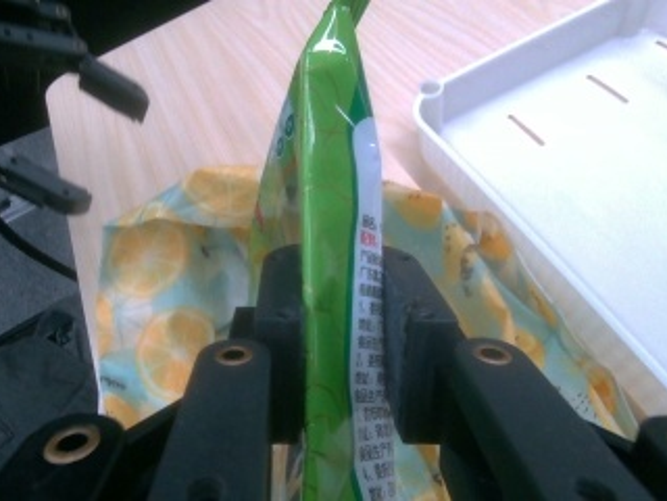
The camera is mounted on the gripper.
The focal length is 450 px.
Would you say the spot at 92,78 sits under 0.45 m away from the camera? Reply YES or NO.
YES

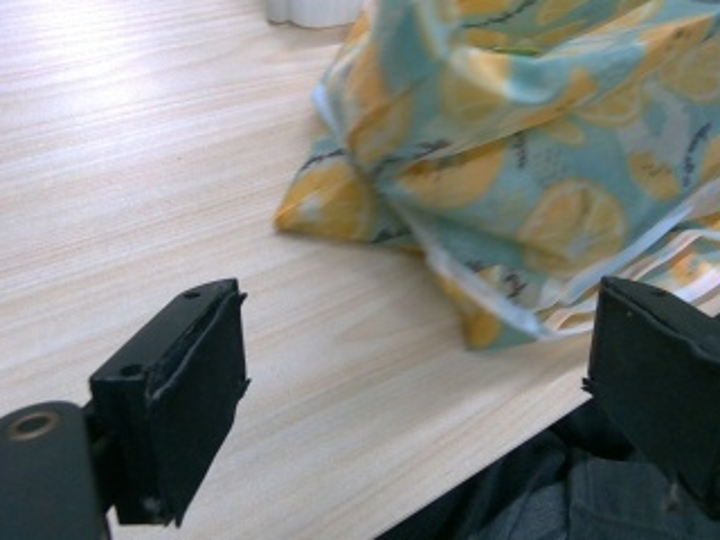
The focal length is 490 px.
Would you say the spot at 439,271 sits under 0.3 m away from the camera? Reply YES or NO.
YES

